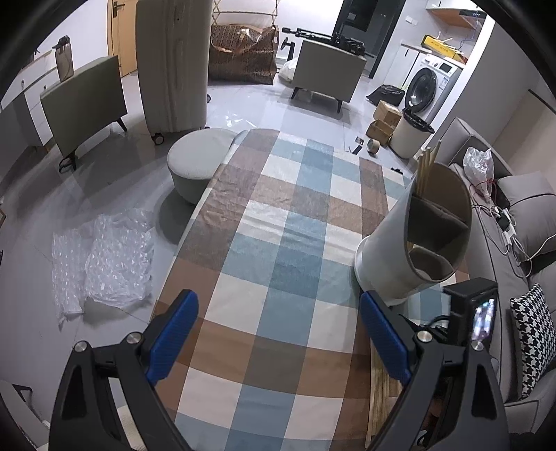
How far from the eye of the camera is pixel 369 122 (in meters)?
1.389

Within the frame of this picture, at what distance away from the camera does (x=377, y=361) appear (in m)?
0.232

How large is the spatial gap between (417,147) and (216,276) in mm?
1436

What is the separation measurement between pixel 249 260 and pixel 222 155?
448mm

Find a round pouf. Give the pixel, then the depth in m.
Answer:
(198, 159), 0.579 m

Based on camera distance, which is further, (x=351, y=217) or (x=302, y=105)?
(x=302, y=105)

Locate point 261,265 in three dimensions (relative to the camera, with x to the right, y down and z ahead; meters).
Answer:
(-0.021, 0.038, 0.276)

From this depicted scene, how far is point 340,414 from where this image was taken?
190mm

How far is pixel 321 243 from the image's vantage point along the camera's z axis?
311 mm

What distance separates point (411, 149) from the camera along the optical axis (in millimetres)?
1109

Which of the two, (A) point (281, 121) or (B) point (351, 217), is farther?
(A) point (281, 121)

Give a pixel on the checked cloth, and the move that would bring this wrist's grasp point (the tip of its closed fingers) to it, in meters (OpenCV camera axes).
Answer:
(278, 243), offset (0.000, -0.026, 0.167)

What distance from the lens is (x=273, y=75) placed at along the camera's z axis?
4.499ft

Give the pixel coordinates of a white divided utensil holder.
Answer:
(413, 243)

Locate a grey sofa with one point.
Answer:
(521,215)

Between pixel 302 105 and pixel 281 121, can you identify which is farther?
pixel 302 105

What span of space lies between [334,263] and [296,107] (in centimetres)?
131.5

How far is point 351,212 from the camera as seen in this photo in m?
0.356

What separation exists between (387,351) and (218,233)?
25.5 cm

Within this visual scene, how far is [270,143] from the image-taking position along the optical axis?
41.1cm

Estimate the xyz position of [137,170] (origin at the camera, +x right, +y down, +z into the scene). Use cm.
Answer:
(-59.8, -28.0, 73.8)
